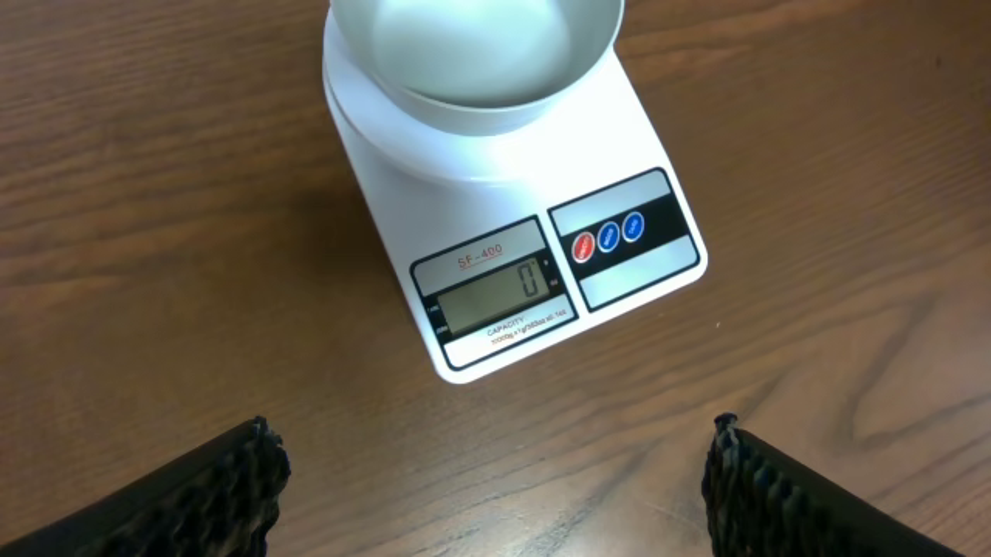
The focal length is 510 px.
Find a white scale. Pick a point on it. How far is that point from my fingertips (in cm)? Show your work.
Where the fingertips would meet: pixel (495, 457), depth ≈ 9.5 cm
White scale: pixel (534, 222), depth ≈ 24.7 cm
Forward = object depth - fingertip depth = 24.7 - 9.5 = 15.2 cm
Right of the fingertips ≈ 1.8 cm
Down from the fingertips ≈ -6.2 cm
Straight-line distance = √(forward² + right² + down²) = √(15.2² + 1.8² + (-6.2)²) = 16.5 cm
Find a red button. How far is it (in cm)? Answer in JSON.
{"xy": [582, 248], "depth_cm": 25.1}
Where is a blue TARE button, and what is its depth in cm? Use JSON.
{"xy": [635, 218], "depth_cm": 25.6}
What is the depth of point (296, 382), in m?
0.239
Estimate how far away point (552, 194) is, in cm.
25.0
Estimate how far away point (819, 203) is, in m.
0.293
